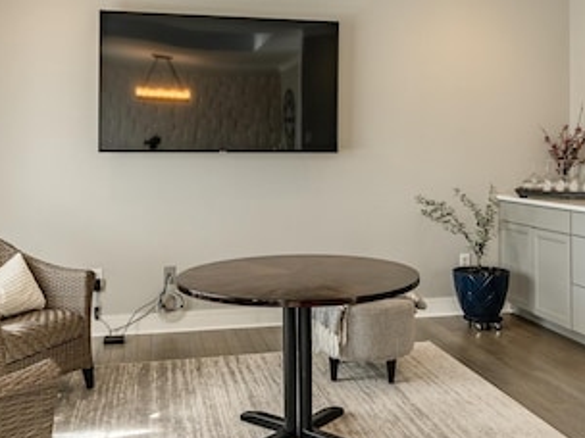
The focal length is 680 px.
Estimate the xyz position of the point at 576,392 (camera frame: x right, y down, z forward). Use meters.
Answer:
(1.49, 0.91, 3.62)

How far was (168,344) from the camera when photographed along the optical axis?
180 inches

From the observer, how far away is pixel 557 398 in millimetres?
3537

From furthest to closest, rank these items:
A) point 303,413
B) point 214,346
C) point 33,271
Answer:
point 214,346 → point 33,271 → point 303,413

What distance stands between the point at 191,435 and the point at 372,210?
7.91ft

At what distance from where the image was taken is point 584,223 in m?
4.22

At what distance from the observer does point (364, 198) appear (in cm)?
503

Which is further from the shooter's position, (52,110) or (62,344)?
(52,110)

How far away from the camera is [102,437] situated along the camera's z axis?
10.2 ft

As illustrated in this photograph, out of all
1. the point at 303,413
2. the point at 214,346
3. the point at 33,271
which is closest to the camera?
the point at 303,413

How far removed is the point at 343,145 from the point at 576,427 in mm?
2520

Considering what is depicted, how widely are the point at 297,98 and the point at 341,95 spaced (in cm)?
38

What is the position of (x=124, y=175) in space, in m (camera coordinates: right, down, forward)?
(-1.15, -0.30, 4.70)

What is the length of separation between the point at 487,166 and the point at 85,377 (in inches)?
128

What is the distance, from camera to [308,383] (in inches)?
120

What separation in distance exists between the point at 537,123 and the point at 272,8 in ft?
7.38

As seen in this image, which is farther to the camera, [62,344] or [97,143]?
[97,143]

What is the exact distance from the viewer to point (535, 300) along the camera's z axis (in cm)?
482

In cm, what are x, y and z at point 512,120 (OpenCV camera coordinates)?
(172, -77, 521)

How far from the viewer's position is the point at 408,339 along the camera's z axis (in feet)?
12.2

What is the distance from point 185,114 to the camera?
15.1 ft

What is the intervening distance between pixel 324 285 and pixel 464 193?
271 cm

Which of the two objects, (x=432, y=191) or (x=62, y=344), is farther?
(x=432, y=191)
